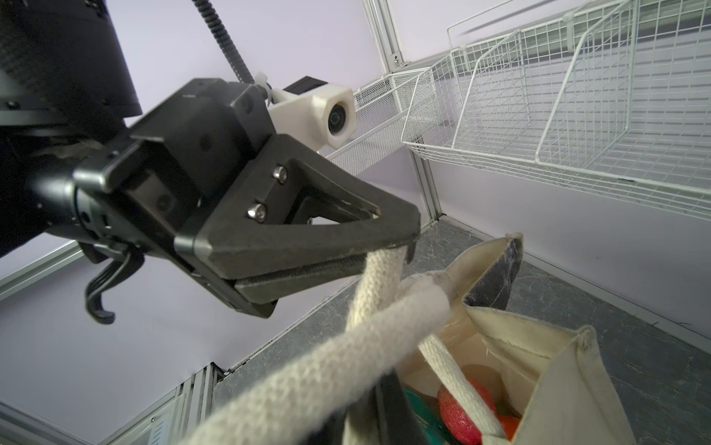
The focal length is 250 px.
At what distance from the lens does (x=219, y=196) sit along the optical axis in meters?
0.10

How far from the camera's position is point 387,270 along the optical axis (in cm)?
9.2

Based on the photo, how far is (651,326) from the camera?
353 mm

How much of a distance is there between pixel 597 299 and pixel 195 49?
2.619ft

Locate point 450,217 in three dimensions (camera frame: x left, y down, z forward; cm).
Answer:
(-27.0, 0.7, 73.3)

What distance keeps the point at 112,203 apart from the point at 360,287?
8.8cm

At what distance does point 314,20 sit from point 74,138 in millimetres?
535

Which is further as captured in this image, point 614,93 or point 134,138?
point 614,93

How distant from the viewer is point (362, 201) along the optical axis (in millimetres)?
109

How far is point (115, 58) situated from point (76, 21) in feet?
0.06

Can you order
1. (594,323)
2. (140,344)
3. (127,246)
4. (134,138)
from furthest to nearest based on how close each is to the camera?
(140,344)
(594,323)
(127,246)
(134,138)

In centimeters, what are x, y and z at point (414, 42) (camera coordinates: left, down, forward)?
(-11.8, -33.7, 52.3)

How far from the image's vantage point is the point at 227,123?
10.4 centimetres

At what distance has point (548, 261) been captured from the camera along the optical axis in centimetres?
50.4

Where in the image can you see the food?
(456, 419)

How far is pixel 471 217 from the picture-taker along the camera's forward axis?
25.72 inches

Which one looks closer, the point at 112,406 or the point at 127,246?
the point at 127,246

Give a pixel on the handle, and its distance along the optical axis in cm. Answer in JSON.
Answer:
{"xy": [308, 369], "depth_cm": 5.7}

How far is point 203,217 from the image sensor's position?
0.10 metres

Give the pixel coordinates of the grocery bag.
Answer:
(558, 384)
